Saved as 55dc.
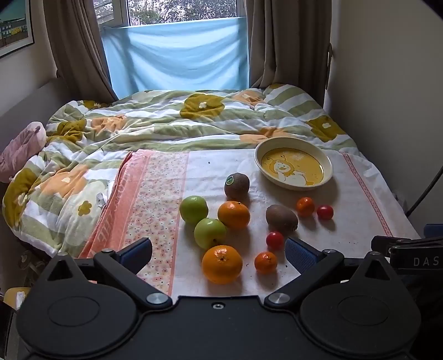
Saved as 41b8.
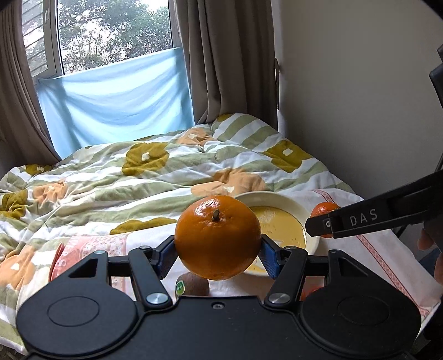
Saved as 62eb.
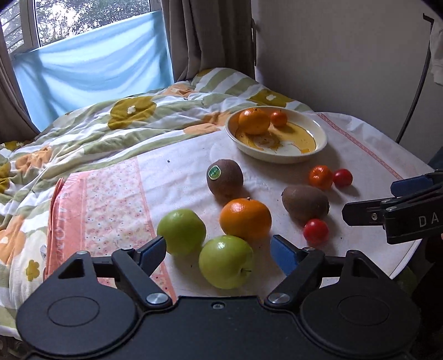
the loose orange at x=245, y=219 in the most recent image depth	21.2 centimeters
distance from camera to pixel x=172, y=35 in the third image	97.7 centimeters
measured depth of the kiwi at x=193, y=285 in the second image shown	26.5 centimeters
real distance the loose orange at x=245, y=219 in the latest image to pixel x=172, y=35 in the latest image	129.1 centimeters
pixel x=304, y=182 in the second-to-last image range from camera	73.4 centimeters
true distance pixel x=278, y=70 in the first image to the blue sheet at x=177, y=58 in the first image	77.7 centimeters
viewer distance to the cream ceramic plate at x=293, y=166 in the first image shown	48.7 centimeters
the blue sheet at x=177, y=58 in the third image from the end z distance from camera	133.9 centimeters
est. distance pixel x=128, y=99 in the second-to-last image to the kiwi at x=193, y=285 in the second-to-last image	141.3 centimeters
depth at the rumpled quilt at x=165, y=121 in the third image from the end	104.4 centimeters
